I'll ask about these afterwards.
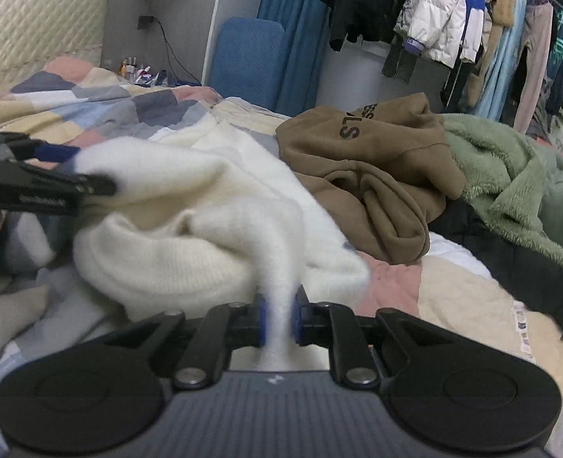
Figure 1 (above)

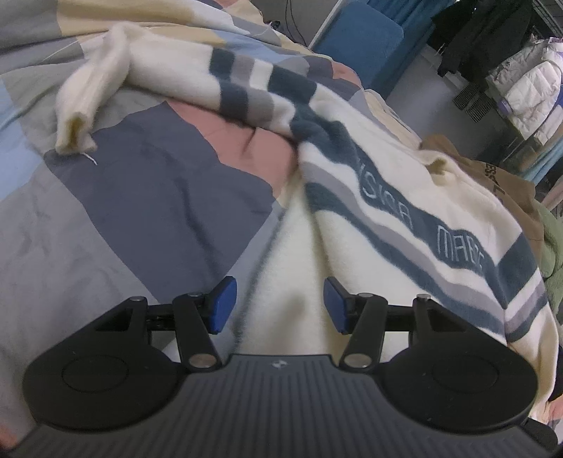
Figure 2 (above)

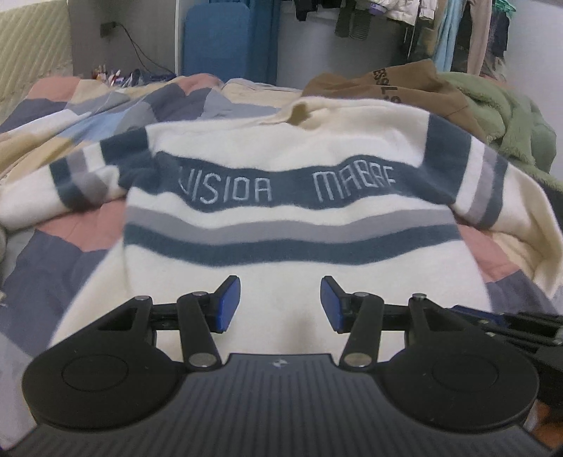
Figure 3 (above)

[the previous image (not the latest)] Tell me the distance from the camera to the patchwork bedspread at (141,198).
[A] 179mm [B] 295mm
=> A
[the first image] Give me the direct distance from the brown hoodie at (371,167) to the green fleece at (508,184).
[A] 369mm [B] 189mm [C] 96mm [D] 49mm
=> A
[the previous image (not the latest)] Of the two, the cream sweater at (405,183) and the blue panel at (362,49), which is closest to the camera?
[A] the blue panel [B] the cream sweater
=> B
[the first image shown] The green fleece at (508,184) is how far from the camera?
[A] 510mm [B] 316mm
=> A
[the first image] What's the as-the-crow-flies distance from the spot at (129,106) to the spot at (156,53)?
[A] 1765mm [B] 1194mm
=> B
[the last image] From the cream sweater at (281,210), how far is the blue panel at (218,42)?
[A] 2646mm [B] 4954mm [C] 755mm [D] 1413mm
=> D
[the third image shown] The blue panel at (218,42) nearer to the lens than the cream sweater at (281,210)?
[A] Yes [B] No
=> B
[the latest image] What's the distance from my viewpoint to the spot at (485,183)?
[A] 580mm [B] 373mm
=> B
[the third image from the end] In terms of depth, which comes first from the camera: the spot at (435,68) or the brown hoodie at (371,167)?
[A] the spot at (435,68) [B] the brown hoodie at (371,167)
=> B
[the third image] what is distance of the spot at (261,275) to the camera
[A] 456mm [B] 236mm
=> B
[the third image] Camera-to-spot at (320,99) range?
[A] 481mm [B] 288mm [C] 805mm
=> A
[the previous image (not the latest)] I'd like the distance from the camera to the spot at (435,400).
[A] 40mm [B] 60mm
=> A
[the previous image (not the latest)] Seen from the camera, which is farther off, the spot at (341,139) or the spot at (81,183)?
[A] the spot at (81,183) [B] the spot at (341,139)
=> B
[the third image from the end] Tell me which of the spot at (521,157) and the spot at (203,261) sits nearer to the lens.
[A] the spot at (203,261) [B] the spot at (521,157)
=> A
